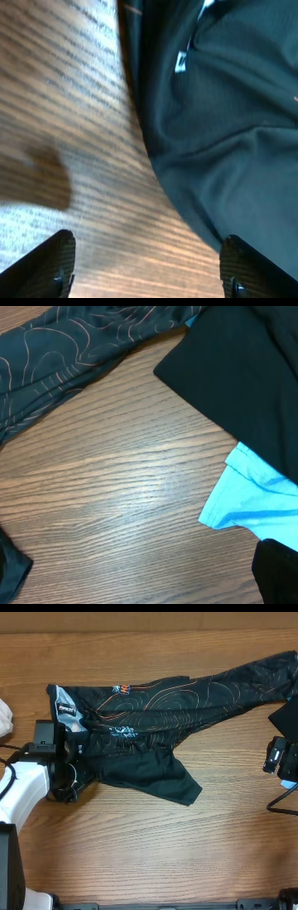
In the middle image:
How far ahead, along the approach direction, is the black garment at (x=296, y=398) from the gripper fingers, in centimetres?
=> approximately 21.7 cm
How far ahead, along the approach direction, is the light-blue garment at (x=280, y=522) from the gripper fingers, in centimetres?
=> approximately 15.4 cm
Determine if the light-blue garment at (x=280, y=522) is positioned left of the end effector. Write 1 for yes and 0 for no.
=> 0
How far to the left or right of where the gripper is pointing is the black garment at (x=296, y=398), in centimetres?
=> right 18.0 cm
